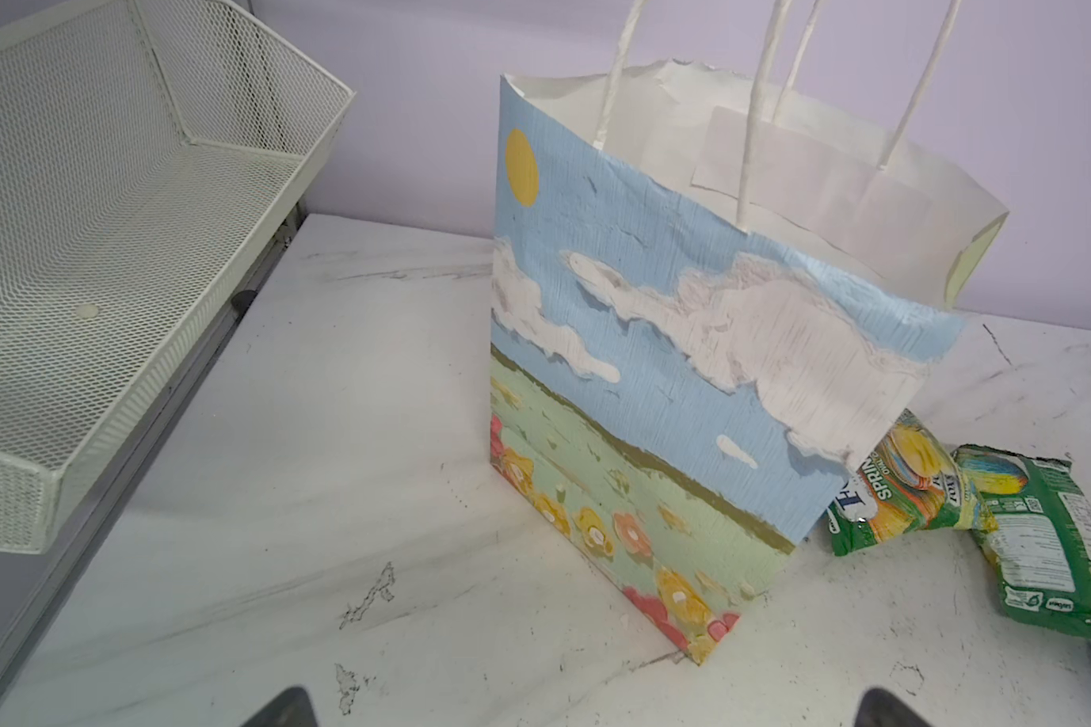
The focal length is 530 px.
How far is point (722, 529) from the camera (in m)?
0.270
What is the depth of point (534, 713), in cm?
32.6
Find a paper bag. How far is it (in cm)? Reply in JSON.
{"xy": [665, 409], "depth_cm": 25.4}
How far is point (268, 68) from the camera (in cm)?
37.6
